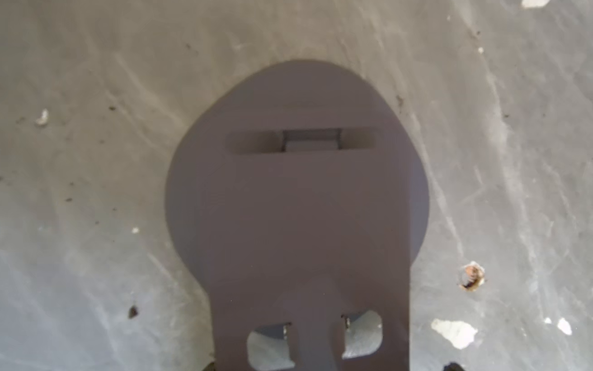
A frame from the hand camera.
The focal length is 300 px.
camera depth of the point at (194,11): 9.5 cm
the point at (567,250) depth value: 11.0 cm
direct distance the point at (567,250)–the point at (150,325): 15.6 cm
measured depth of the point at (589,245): 11.0 cm
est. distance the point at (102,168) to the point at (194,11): 5.0 cm
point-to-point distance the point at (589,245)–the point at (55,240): 19.1 cm
